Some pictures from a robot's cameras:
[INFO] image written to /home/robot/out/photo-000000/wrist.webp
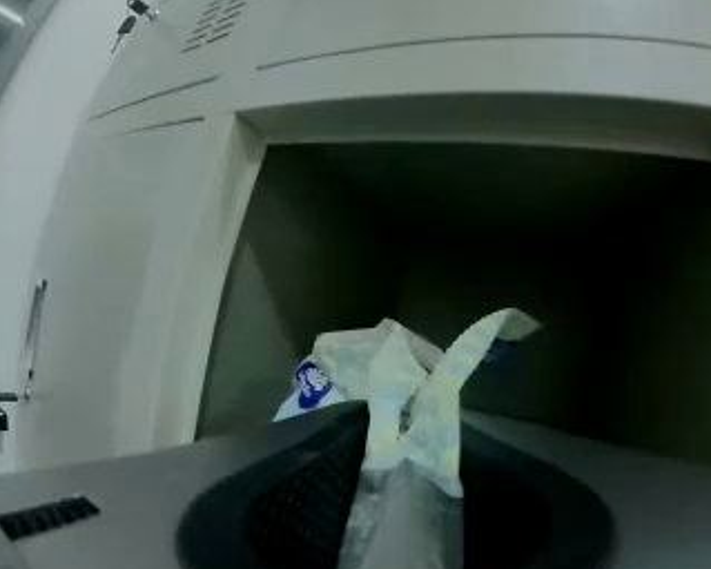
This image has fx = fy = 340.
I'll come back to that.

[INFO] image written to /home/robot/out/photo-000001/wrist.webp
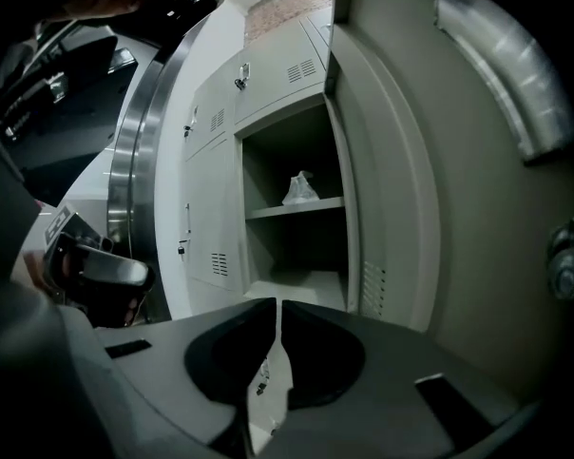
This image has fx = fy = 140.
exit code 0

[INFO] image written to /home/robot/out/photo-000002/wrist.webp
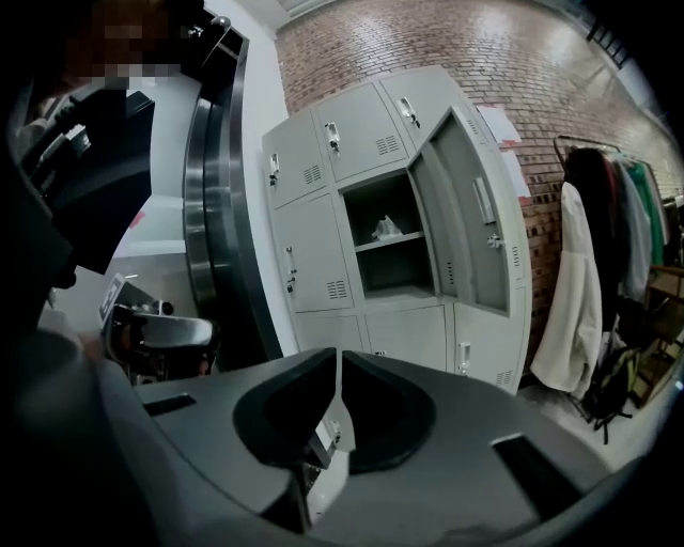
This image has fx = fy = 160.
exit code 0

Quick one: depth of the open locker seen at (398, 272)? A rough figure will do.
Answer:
Around 858 mm.
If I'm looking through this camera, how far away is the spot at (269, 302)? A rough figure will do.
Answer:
Around 618 mm.
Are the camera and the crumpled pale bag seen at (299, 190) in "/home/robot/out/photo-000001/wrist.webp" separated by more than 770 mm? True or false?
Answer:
False.
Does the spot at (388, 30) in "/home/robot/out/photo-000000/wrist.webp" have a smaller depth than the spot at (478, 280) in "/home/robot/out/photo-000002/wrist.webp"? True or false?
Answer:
True.
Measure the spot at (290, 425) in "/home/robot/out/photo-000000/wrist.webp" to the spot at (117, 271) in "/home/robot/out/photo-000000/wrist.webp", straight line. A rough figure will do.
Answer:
Around 195 mm.
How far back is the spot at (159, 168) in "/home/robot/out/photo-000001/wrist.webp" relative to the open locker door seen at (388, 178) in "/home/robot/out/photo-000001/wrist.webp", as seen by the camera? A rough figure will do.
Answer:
Around 298 mm.
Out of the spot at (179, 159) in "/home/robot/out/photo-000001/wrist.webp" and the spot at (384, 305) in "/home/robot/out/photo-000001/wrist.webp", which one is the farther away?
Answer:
The spot at (179, 159) in "/home/robot/out/photo-000001/wrist.webp".
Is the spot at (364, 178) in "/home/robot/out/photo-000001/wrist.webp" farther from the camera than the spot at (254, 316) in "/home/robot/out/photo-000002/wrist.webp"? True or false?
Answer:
False.
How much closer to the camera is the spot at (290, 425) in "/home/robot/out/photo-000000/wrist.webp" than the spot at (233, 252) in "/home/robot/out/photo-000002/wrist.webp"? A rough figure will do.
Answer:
430 mm.
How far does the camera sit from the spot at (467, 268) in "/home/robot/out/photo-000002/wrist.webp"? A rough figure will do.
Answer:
Around 315 mm.
